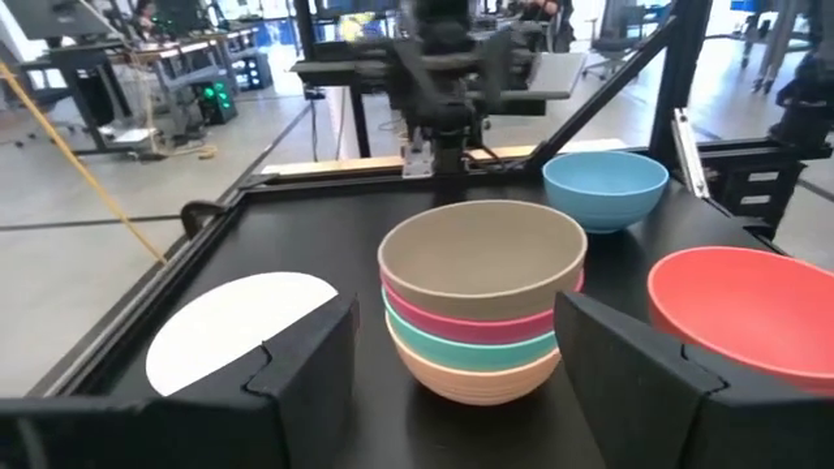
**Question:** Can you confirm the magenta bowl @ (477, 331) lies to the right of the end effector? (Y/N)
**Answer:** Y

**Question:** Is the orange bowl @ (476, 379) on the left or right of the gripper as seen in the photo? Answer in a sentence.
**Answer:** The lateral correction needed for the orange bowl @ (476, 379) is to the right.

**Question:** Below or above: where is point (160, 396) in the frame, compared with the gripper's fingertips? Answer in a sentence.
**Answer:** Point (160, 396) appears below the gripper's fingertips in the frame.

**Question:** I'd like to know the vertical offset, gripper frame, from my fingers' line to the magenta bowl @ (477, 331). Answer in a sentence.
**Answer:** The vertical component of the magenta bowl @ (477, 331)'s offset from the gripper axis, in the wrist image, is 85 millimeters down.

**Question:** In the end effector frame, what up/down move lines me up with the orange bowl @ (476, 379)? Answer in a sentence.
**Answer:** In the end effector frame, the vertical misalignment between the approach axis and the orange bowl @ (476, 379) is 123 millimeters down.

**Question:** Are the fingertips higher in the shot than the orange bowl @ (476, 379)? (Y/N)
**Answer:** Y.

